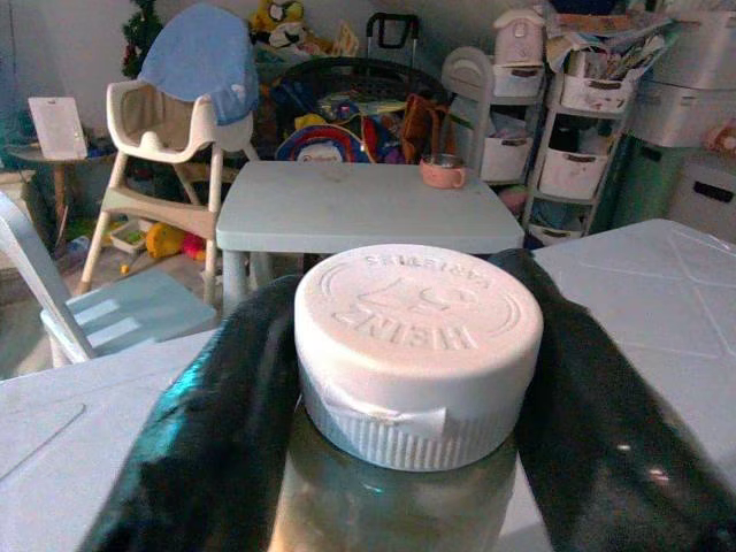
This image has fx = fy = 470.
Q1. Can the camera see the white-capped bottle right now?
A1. Yep.

